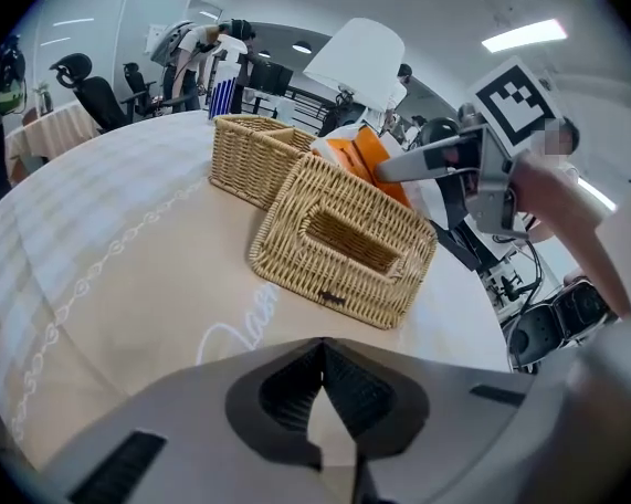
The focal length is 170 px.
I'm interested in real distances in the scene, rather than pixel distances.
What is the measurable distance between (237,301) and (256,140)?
167 mm

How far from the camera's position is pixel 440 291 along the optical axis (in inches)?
10.67

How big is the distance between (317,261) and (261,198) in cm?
11.9

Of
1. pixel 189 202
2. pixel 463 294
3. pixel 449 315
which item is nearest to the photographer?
pixel 189 202

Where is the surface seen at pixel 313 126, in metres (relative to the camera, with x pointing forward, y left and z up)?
(2.950, 0.068, 2.538)

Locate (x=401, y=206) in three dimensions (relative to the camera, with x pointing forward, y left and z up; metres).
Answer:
(0.162, -0.091, 0.049)

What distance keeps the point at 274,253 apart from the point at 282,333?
7.1 cm

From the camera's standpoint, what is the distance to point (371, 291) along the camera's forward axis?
0.16 metres

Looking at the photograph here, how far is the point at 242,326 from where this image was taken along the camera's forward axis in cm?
11.9

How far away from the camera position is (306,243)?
15.4cm

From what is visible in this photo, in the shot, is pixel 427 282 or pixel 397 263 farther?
pixel 427 282

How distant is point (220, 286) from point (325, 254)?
98mm

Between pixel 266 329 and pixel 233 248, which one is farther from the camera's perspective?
pixel 233 248

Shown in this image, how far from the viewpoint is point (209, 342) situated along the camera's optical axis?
0.10 metres

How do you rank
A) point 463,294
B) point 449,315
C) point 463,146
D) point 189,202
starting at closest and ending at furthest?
point 463,146
point 189,202
point 449,315
point 463,294

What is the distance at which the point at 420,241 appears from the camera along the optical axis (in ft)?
0.54

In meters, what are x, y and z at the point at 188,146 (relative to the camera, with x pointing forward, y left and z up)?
(0.258, 0.252, 0.210)

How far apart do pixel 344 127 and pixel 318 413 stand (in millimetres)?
289

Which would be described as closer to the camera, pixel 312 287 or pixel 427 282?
pixel 312 287

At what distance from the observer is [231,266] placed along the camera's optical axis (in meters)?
0.15

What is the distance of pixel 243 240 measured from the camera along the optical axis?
173 millimetres

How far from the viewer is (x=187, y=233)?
0.15 metres

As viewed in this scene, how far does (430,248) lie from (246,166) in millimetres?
237
